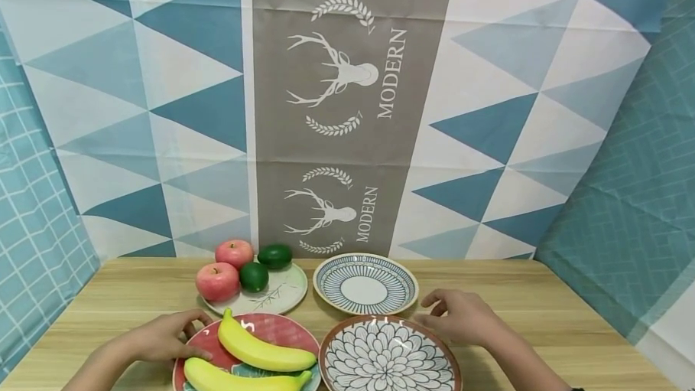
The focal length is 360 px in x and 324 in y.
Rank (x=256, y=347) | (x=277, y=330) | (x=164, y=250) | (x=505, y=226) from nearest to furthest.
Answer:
1. (x=256, y=347)
2. (x=277, y=330)
3. (x=164, y=250)
4. (x=505, y=226)

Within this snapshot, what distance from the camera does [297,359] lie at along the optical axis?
490 mm

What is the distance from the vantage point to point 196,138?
63.7cm

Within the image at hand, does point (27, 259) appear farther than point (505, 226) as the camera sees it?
No

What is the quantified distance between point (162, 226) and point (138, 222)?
4.9 centimetres

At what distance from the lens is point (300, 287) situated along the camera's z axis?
69.4cm

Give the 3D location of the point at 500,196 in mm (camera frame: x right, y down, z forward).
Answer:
(312, 5, 771)

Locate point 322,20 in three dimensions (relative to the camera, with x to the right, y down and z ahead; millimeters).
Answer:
(-40, -302, 581)

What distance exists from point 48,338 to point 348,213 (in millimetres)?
594

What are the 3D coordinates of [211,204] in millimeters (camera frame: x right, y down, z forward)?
(-280, 20, 709)

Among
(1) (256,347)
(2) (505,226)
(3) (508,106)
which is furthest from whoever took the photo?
(2) (505,226)

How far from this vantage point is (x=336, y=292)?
0.69 m

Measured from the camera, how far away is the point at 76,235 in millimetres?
641

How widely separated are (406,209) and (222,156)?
395 mm

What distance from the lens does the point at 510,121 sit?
0.69m

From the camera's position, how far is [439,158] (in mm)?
716

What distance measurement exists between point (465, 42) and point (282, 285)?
57.2cm

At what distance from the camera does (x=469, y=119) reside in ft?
2.23

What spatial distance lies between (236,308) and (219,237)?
0.20 metres

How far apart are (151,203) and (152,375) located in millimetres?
369

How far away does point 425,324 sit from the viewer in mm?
531

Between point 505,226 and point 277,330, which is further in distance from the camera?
point 505,226
